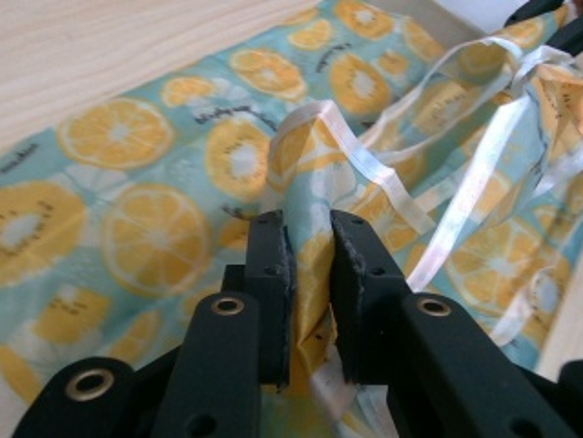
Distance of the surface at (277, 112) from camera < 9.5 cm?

No

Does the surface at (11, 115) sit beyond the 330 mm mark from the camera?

No

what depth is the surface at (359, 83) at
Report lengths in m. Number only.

0.281

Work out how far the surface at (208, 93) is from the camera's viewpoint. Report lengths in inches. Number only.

8.7

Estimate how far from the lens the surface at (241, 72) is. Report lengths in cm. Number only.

24.4

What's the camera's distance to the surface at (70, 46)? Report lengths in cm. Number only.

23.3

